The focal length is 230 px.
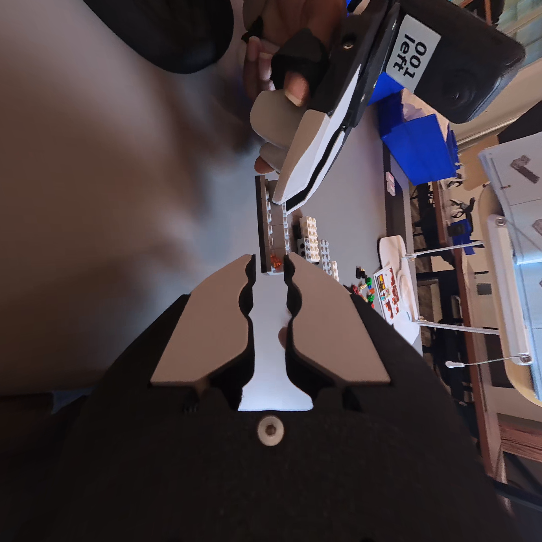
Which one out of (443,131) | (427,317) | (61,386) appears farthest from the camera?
(427,317)

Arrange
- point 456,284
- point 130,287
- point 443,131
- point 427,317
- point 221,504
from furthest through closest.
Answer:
point 427,317 > point 456,284 > point 443,131 > point 130,287 > point 221,504

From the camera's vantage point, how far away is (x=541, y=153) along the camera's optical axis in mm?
311

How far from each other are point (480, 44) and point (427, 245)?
1.885 m

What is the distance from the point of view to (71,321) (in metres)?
0.109

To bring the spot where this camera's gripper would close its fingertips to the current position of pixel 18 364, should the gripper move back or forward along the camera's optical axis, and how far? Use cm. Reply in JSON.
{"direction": "back", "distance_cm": 4.9}

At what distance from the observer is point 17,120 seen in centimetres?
10.5

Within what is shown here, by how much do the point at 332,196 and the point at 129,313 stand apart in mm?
279

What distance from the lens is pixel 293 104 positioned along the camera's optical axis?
14.4 centimetres

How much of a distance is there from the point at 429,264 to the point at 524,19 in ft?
13.753

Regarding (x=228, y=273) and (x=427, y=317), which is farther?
(x=427, y=317)

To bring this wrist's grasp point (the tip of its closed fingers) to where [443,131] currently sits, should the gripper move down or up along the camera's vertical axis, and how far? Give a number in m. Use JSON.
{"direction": "up", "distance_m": 0.334}

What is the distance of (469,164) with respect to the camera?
1.675m

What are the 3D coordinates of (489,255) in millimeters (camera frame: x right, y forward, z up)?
(327, 341, 23)

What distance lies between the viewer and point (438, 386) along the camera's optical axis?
62 mm

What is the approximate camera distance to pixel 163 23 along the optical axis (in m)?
0.144

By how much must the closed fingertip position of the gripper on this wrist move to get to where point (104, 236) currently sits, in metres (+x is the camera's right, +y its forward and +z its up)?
(-0.089, -0.022, 0.010)

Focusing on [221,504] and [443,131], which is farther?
[443,131]

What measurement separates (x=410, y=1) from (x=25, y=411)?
303 mm

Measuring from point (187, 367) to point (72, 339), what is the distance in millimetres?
81

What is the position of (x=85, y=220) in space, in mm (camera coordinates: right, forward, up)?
(-96, 118, 26)

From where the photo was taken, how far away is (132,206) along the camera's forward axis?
0.134 m

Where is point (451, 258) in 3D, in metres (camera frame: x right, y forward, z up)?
(1.311, 1.654, 0.091)

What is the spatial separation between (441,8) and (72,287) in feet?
0.894

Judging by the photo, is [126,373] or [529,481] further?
[529,481]

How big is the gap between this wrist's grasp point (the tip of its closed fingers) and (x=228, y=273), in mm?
42

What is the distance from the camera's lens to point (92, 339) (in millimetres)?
113
